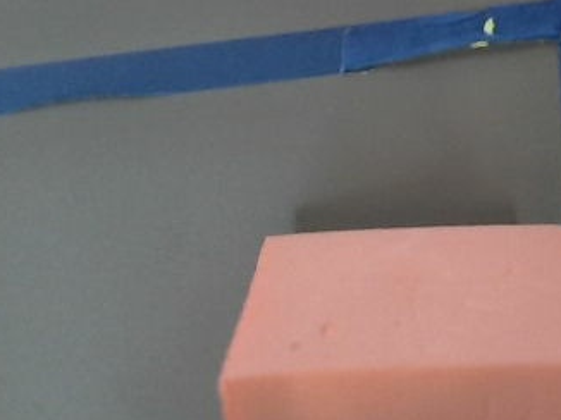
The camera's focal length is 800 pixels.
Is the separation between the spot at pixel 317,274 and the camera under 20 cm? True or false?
True.

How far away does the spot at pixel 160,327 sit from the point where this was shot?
18.8 cm.

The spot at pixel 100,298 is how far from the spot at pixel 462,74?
9.6 cm.

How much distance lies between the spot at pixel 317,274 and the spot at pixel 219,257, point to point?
4.8 cm.

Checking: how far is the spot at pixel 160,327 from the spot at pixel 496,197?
8.1 cm.

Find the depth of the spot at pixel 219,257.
18.2 cm.

